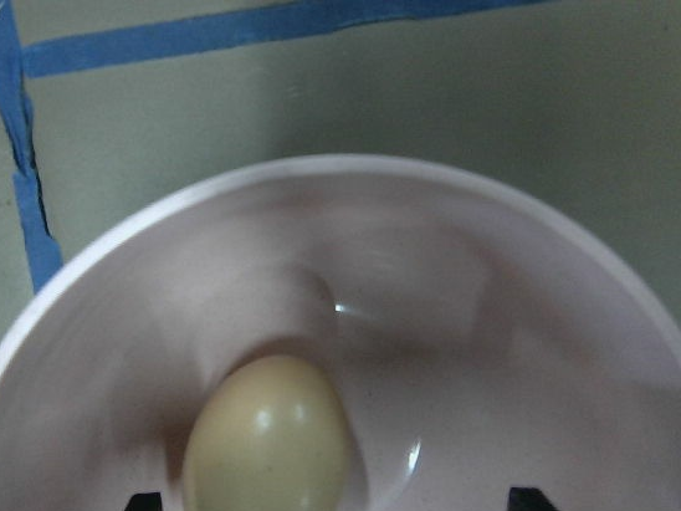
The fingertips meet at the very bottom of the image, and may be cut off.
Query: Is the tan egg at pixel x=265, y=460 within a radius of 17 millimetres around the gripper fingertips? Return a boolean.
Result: False
